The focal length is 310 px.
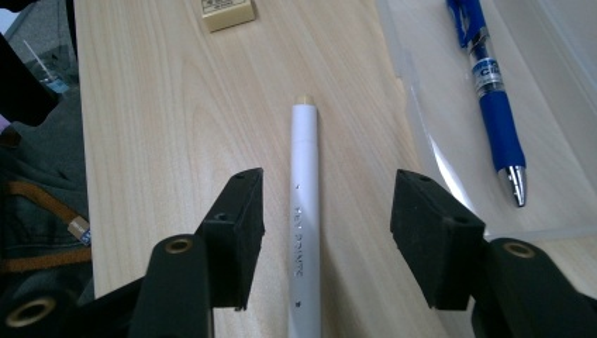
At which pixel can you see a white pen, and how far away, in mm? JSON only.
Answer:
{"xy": [304, 211], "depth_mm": 130}

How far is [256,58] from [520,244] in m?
0.164

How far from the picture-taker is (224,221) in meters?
0.070

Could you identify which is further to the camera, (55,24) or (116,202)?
(55,24)

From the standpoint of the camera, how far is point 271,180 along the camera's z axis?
0.496 feet

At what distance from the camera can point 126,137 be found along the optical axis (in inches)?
6.82

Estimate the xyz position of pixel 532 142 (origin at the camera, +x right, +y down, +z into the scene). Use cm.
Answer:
(11.0, -1.2, 14.3)

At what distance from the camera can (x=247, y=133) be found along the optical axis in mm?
165

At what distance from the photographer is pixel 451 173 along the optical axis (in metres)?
0.141

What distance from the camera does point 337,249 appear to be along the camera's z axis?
13.3 centimetres

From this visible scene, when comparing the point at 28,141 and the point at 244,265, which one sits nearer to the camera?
the point at 244,265

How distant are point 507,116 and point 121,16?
25.3 cm

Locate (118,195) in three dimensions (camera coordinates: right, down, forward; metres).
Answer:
(-0.093, 0.014, 0.158)

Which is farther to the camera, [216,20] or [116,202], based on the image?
[216,20]

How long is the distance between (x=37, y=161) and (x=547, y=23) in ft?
1.320

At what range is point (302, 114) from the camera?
0.495 feet

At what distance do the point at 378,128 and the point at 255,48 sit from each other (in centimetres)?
9.3

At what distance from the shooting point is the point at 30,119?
42.8 cm
